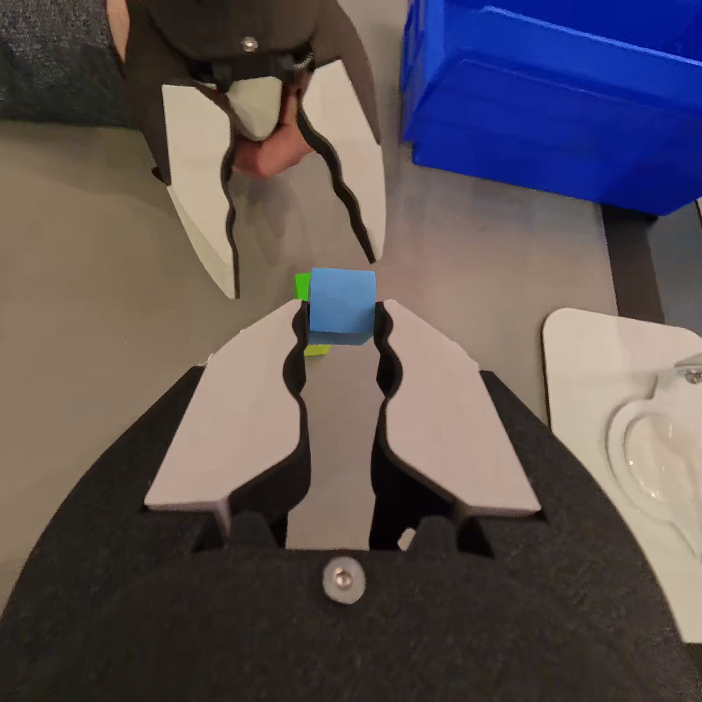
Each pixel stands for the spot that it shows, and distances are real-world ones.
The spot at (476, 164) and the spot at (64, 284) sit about 33.6 cm from each other.
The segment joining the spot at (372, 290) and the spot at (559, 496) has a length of 9.1 cm.
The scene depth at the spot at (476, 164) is 31.2 cm.
